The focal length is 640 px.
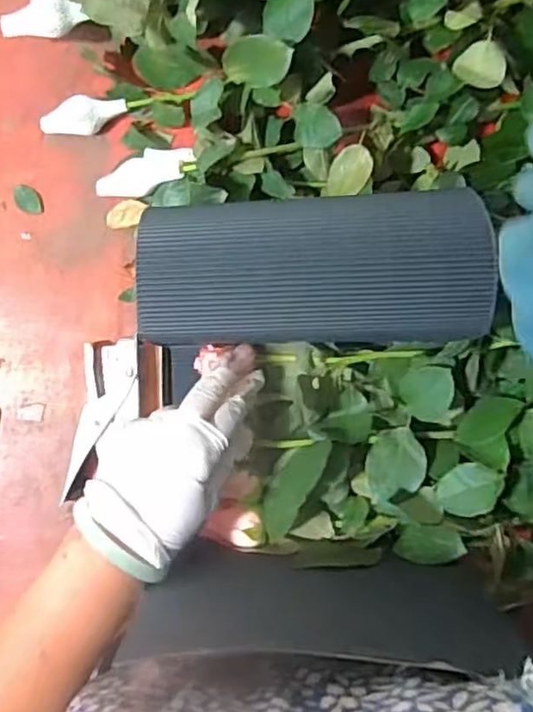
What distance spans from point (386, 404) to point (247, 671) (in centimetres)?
21.3

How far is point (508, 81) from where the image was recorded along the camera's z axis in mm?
569

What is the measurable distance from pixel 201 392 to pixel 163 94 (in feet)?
0.95

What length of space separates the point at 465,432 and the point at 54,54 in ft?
1.60

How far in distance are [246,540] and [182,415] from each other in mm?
109

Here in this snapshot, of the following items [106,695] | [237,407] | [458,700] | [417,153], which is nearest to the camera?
[458,700]

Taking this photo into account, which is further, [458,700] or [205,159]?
[205,159]

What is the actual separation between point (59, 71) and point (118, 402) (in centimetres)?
31.7

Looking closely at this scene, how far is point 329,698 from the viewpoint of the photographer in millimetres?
346

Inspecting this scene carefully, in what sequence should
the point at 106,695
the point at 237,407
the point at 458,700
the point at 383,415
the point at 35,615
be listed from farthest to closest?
the point at 383,415
the point at 237,407
the point at 35,615
the point at 106,695
the point at 458,700

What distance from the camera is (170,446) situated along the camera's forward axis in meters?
0.44

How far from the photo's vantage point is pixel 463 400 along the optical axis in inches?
20.31

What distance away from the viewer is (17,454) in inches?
22.62

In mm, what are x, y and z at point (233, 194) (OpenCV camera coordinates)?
(-29, -143, 553)

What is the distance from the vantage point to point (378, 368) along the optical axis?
0.51 meters

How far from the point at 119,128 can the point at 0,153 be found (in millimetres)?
118

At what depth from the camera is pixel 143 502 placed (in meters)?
0.43

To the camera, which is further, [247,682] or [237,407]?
[237,407]

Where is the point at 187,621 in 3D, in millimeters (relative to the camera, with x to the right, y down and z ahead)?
(-60, 189, 497)

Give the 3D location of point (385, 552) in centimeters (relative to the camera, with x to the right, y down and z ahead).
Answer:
(7.9, 13.1, 48.0)

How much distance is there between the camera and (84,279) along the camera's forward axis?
0.58 metres

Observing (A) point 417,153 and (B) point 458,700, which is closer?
(B) point 458,700

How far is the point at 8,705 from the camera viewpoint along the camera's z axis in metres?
0.37
